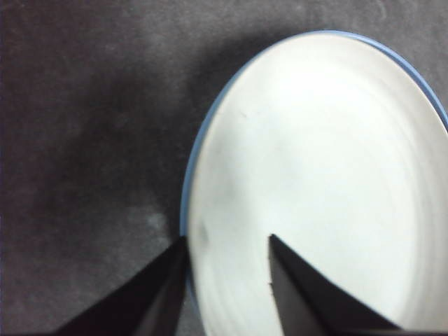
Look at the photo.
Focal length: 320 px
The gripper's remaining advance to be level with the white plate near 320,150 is 7.6 cm.
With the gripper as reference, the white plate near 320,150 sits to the right.
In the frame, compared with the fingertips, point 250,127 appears higher.
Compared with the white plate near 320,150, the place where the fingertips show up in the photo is lower.
